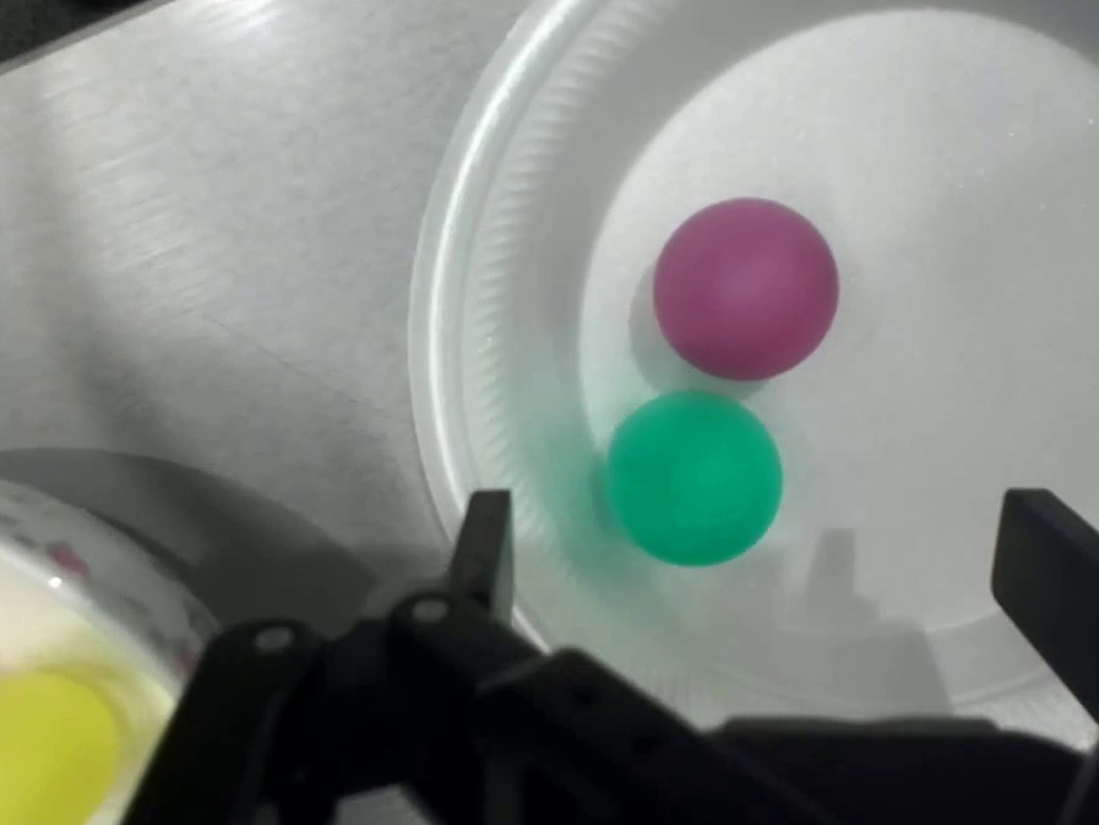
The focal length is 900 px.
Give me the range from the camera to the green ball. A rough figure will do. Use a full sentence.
The green ball is at a depth of 8 in.
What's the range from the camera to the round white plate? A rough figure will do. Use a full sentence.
The round white plate is at a depth of 9 in.
